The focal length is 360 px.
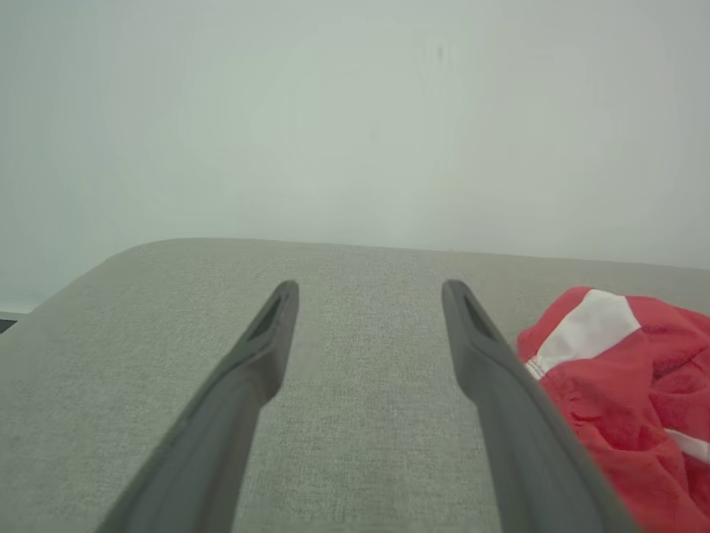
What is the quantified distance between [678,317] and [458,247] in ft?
1.349

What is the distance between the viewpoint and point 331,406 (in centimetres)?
23.0

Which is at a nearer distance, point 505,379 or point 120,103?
point 505,379

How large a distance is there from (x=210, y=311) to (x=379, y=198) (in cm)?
36.7

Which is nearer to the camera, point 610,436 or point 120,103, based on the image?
point 610,436

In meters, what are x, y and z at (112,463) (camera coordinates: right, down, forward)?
(-0.138, 0.112, 0.198)

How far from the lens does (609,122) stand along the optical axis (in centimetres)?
53.3

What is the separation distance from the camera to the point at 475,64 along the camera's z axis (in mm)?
515

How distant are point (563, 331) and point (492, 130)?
0.426 meters

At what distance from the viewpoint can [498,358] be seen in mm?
75

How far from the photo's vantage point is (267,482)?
189 mm

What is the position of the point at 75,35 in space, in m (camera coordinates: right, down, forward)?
(-0.414, -0.343, 0.533)

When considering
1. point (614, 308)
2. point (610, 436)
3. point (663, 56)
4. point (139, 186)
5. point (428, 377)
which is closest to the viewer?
point (610, 436)

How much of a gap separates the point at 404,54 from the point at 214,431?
57.1 centimetres

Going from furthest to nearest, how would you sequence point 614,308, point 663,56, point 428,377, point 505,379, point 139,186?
1. point 139,186
2. point 663,56
3. point 428,377
4. point 614,308
5. point 505,379

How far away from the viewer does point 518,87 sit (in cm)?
52.3

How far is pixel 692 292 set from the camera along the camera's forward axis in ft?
1.206

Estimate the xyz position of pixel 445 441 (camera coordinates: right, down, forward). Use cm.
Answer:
(5.5, 10.5, 20.8)

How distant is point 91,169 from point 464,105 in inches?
24.52

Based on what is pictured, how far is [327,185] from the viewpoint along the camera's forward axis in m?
0.602

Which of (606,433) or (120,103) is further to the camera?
(120,103)

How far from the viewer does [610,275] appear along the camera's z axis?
1.332 feet

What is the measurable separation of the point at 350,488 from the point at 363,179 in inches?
19.14
